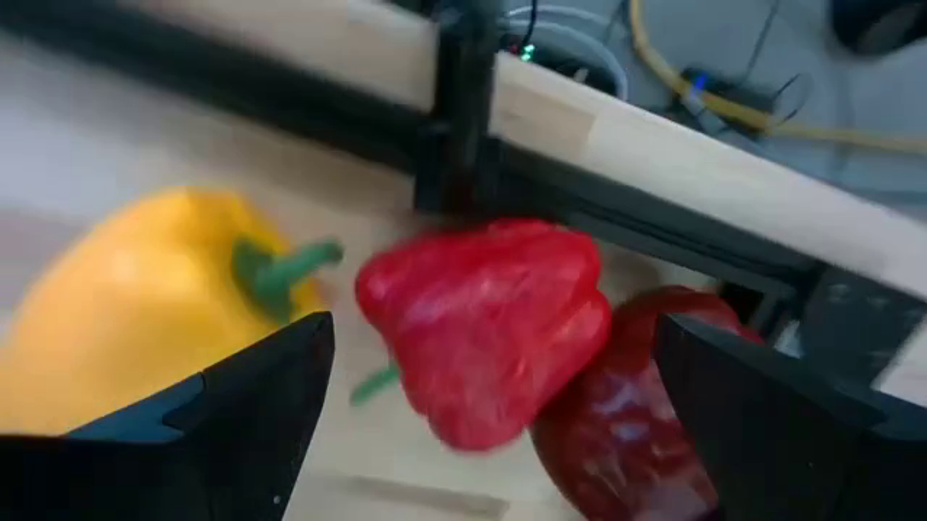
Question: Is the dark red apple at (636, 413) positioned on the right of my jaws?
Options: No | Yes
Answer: Yes

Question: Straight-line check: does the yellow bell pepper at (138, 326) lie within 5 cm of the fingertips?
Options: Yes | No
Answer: No

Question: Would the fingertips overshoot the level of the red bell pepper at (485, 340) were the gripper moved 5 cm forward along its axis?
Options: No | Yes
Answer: Yes

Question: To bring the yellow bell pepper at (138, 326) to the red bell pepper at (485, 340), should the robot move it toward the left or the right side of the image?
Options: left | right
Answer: right

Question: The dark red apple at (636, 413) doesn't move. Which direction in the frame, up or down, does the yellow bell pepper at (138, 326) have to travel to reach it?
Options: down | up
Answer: down

